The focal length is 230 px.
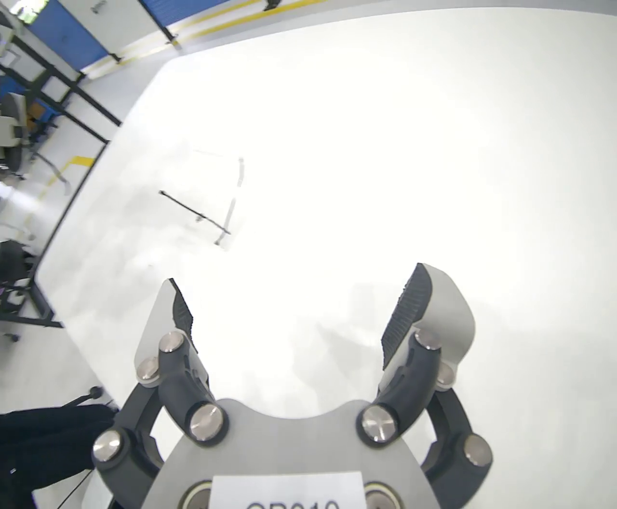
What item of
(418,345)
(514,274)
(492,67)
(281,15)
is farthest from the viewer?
(281,15)

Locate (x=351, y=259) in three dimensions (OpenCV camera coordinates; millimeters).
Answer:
(44, 4, 205)

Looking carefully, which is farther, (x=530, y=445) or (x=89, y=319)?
(x=89, y=319)

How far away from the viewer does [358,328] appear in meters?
0.184

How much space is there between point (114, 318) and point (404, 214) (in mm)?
354

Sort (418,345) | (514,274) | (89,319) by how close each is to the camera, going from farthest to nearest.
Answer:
(89,319) → (514,274) → (418,345)

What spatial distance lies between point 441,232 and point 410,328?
0.136 meters

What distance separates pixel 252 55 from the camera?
1.236 ft

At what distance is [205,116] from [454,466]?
458mm

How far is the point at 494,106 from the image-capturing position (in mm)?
200

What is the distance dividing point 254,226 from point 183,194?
5.48 inches

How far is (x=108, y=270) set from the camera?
1.066ft

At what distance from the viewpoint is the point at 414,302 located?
0.286 ft

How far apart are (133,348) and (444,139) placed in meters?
0.391

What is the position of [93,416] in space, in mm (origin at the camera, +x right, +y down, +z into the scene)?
(-690, 533, 752)

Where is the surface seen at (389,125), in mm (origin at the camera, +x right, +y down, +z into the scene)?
(93, -135, 236)

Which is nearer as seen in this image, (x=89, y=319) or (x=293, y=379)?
(x=293, y=379)

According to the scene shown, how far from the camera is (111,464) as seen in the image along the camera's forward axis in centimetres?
6.1

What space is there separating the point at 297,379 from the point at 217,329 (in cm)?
9.3

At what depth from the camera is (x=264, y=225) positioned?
0.831ft

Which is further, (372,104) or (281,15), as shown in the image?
(281,15)

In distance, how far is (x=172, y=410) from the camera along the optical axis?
66 mm

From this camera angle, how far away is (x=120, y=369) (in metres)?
0.262
